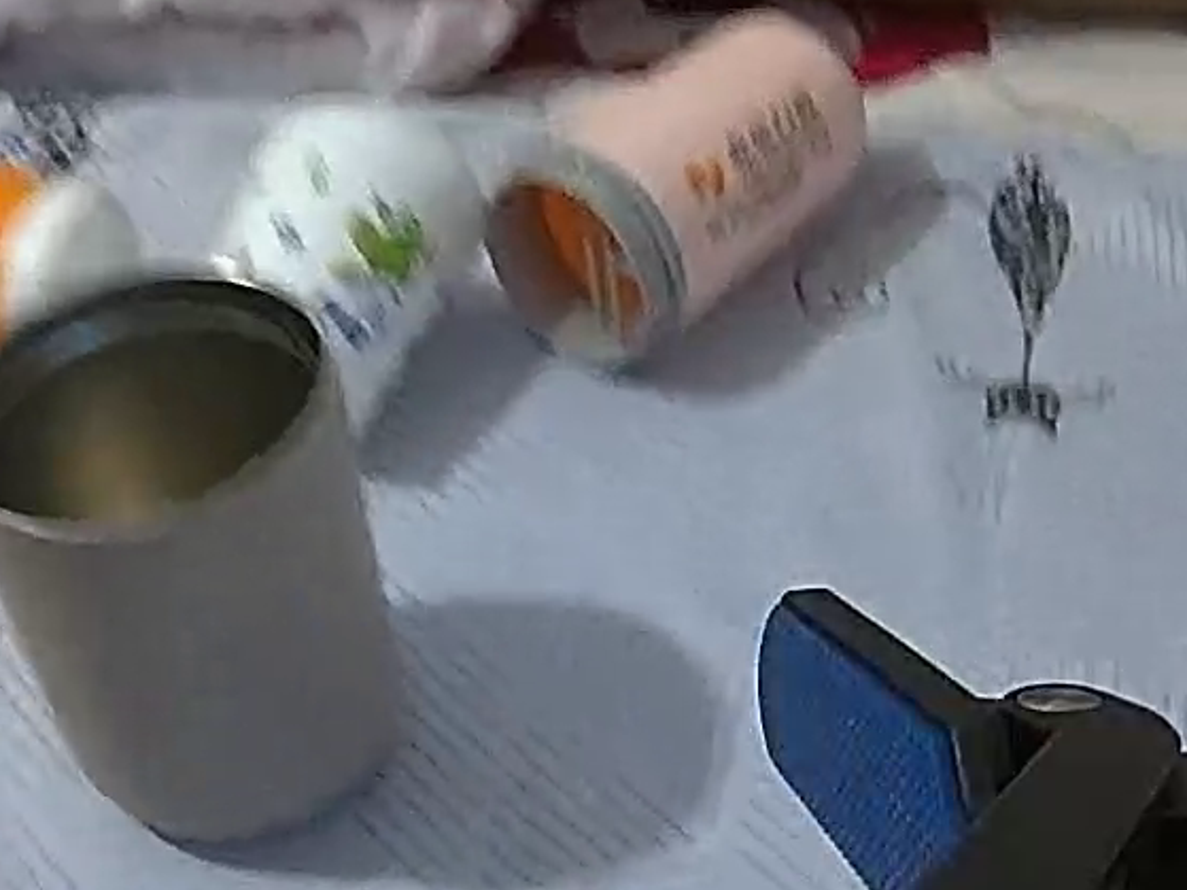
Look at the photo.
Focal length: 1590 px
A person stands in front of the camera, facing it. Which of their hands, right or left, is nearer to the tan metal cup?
Right.
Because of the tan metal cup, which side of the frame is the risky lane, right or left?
Left.
